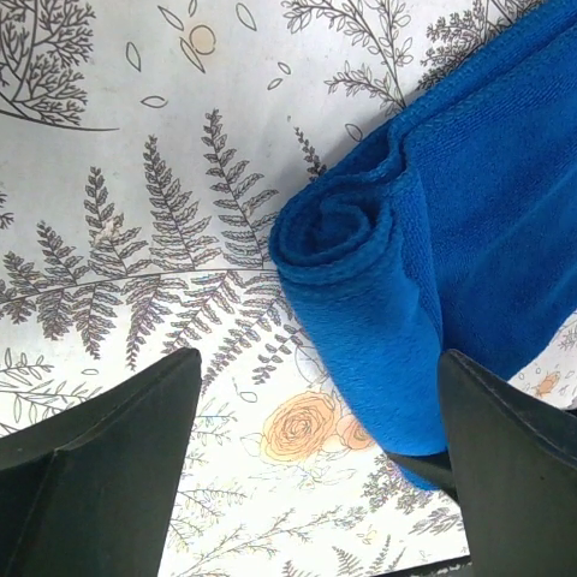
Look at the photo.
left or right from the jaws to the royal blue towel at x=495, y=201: Right
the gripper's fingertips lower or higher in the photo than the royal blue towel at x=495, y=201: Lower
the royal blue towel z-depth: 216mm
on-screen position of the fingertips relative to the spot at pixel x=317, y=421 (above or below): Above
